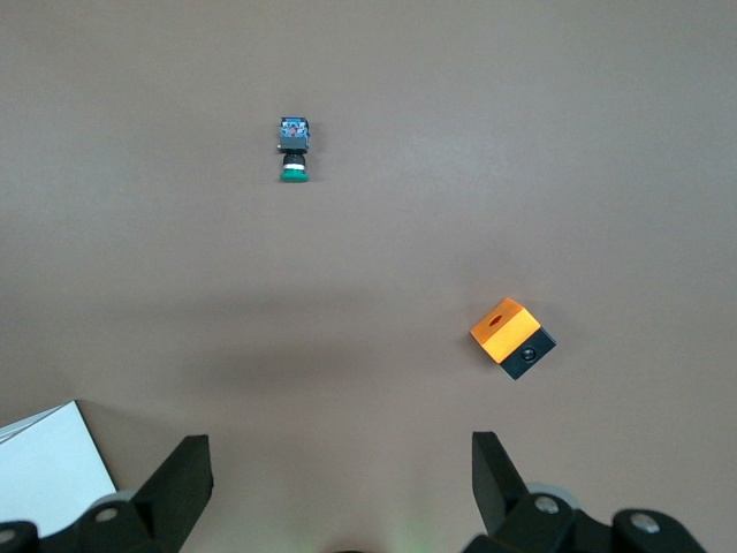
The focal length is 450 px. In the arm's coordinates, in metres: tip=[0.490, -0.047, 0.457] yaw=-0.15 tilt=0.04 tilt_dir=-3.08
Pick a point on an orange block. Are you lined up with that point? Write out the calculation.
Orange block: at (511, 339)
Going straight down, the gripper lands at: (374, 279)
Offset right in the image ≈ 0.172 m
Offset up in the image ≈ -0.069 m
Image right, in the arm's axes = (cos(yaw), sin(yaw)) = (cos(-0.15), sin(-0.15)) = (0.989, -0.149)
Image up, in the arm's axes = (-sin(yaw), cos(yaw)) = (0.149, 0.989)
Move = offset right * image right + offset up * image up = 0.172 * (0.989, -0.149) + (-0.069) * (0.149, 0.989) = (0.160, -0.094) m
Target = tip + move = (0.490, -0.047) + (0.160, -0.094) = (0.650, -0.141) m
Length of the move = sqrt(0.160^2 + (-0.094)^2) = 0.186 m
Lined up (within 0.02 m)? 0.186 >= 0.02, so no
